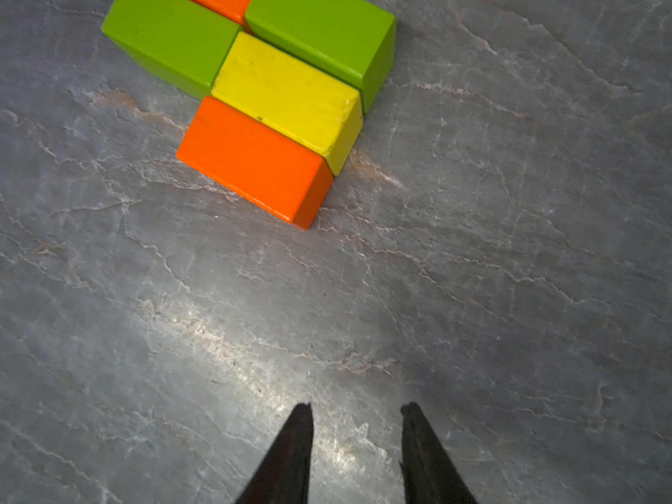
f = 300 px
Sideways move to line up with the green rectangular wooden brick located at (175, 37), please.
That's 8.0cm left.
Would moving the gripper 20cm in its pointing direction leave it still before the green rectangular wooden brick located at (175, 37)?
no
